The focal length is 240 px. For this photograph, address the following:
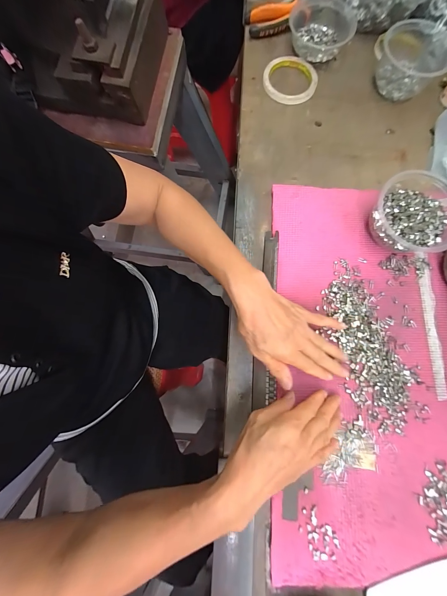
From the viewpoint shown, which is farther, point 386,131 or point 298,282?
point 386,131

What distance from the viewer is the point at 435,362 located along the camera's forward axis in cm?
32.5

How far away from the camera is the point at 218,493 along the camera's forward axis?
0.238 metres

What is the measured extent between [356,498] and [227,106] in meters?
1.355

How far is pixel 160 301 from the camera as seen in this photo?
1.706ft

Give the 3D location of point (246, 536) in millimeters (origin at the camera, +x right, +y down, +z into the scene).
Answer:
(29, 290, 311)

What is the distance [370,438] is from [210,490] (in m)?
0.219

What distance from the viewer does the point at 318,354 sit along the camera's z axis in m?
0.303

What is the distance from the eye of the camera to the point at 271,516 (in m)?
0.314

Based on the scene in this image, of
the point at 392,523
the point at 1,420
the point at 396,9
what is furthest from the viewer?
the point at 396,9

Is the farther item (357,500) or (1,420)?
(357,500)

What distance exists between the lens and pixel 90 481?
18.07 inches

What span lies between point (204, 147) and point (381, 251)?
0.715 m

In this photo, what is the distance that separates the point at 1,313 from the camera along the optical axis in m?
0.177

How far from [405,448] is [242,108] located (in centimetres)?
57.9

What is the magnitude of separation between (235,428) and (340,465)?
0.141 meters

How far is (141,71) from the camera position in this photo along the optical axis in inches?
19.50

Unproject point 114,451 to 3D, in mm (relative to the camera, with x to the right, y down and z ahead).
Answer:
(-210, 293, 493)

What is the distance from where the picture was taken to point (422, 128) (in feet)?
1.253

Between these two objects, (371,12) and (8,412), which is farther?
(371,12)

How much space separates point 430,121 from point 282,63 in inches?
11.24

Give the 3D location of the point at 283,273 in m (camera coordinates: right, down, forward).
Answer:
(0.092, -0.040, 0.350)

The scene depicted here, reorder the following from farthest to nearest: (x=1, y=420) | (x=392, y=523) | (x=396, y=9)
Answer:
1. (x=396, y=9)
2. (x=392, y=523)
3. (x=1, y=420)
